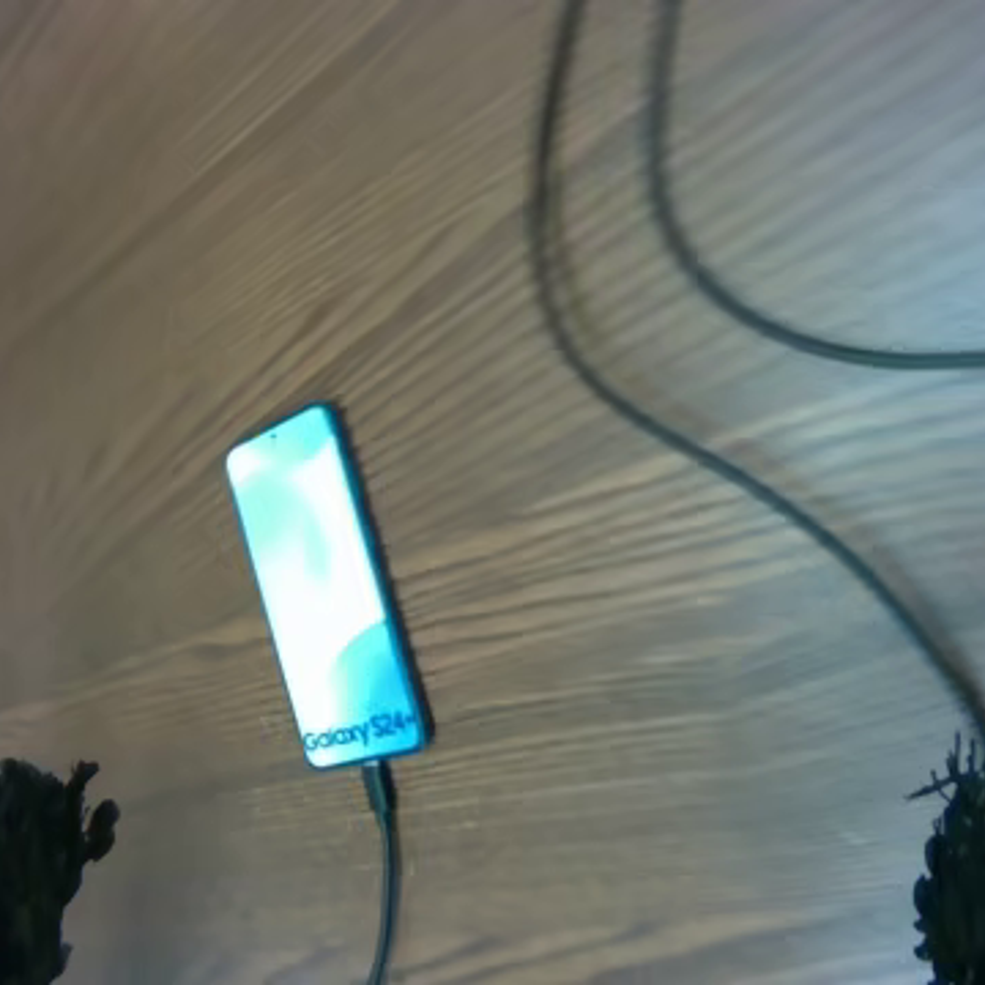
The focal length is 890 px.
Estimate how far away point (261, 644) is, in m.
0.439
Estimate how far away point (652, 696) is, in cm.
33.1
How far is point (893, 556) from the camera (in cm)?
28.3
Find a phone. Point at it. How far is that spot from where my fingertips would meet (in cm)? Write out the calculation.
Where the fingertips would meet: pixel (512, 814), depth: about 9.5 cm
Phone: pixel (288, 463), depth: about 41.0 cm
Ahead = object depth - fingertip depth = 41.0 - 9.5 = 31.5 cm
Right of the fingertips: about -10.4 cm
Down from the fingertips: about -4.6 cm
Total distance = sqrt(ahead^2 + right^2 + down^2) = sqrt(31.5^2 + (-10.4)^2 + (-4.6)^2) = 33.5 cm
